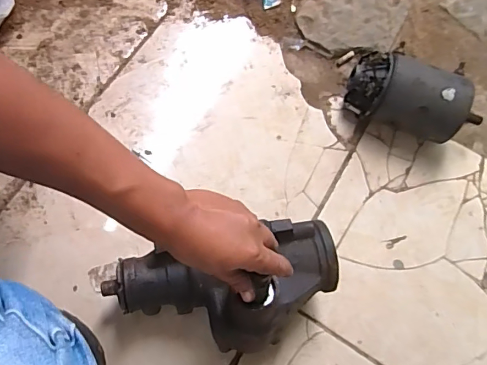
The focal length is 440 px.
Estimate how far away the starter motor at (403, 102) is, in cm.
72.8
